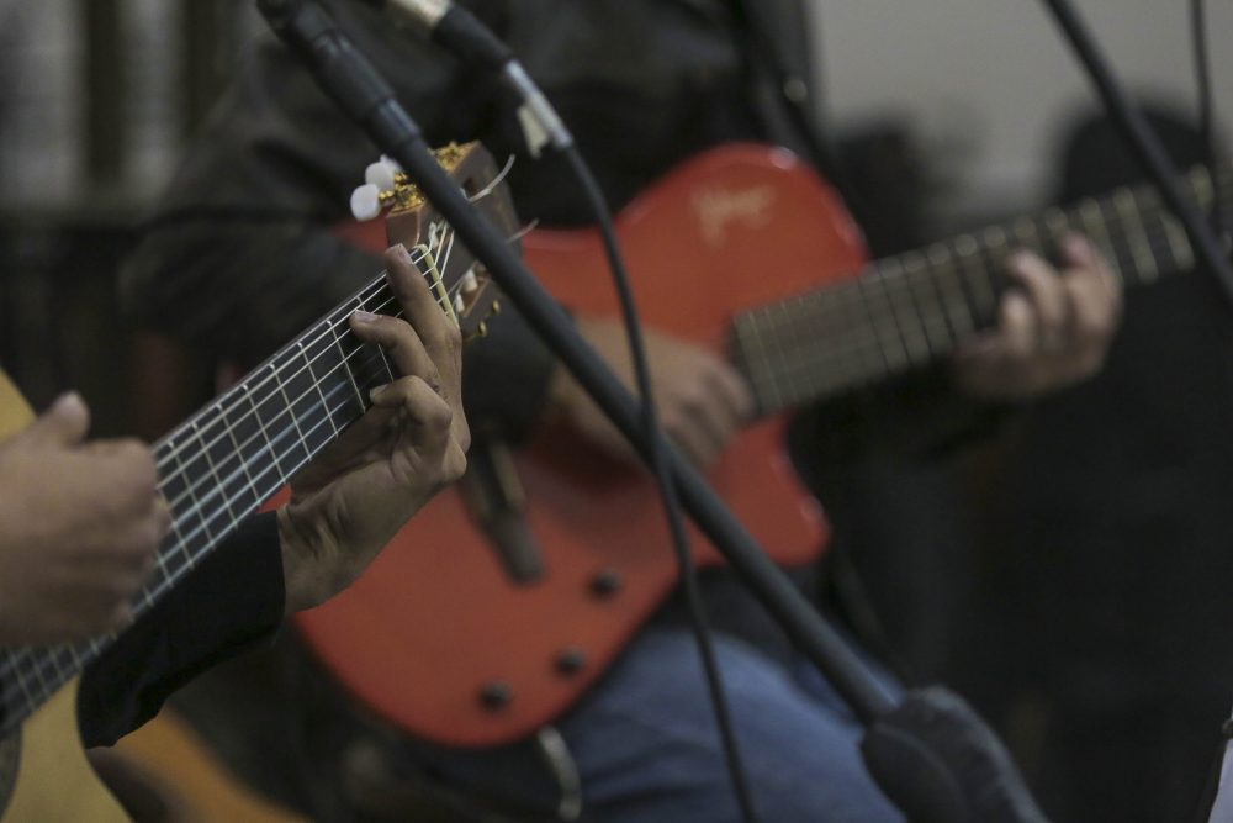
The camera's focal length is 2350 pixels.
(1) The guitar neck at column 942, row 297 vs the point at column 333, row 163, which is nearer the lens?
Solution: the point at column 333, row 163
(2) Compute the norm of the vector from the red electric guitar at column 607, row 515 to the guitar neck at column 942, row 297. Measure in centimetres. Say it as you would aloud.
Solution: thirty-four centimetres
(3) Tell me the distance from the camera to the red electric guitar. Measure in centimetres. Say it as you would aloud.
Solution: one hundred seventy-three centimetres
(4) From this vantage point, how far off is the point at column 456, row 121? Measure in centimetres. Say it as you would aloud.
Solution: one hundred sixty-four centimetres
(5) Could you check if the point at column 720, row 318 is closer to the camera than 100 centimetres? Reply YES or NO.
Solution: NO
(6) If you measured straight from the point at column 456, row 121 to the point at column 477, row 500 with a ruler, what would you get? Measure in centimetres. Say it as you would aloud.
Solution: twenty-seven centimetres
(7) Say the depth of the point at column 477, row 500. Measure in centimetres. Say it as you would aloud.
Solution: one hundred sixty-seven centimetres
